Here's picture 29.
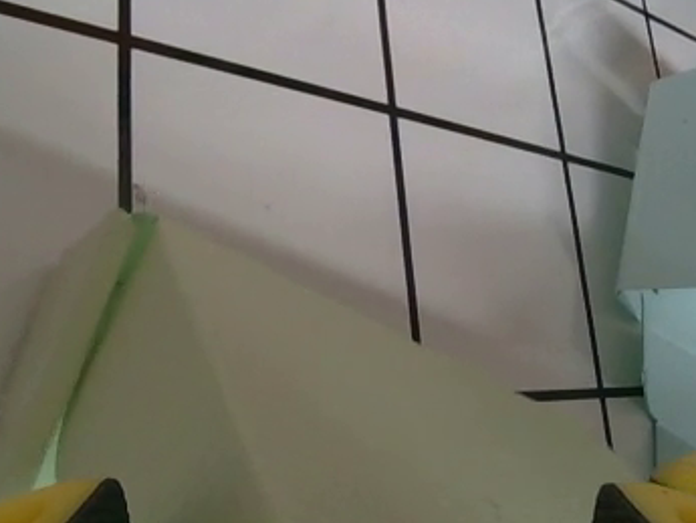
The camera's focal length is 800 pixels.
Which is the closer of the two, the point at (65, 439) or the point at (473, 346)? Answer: The point at (65, 439)
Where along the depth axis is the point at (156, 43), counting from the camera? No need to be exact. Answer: 9 inches
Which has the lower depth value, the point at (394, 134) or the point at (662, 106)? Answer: The point at (394, 134)
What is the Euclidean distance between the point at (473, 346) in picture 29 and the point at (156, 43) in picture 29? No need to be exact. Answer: 6 inches
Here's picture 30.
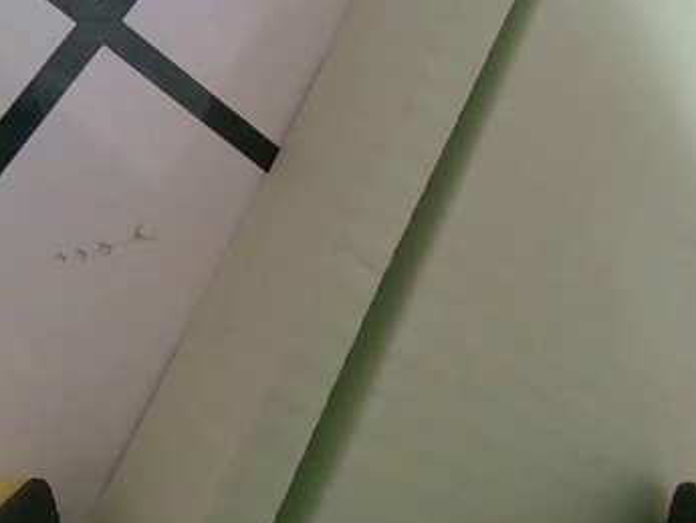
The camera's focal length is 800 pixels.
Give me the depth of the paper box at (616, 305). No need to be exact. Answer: 4 inches
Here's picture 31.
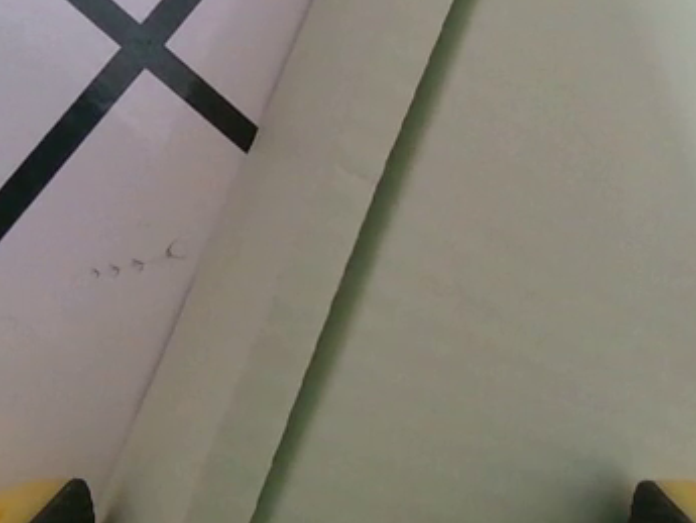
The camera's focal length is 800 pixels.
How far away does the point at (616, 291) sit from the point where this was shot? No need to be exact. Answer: 4 inches
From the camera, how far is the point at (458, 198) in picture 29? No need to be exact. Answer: 11 inches
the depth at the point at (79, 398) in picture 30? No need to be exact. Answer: 4 inches
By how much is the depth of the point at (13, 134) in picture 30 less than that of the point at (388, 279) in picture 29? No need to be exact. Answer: 6 inches
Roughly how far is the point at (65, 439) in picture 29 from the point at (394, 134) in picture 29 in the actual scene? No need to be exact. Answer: 6 inches
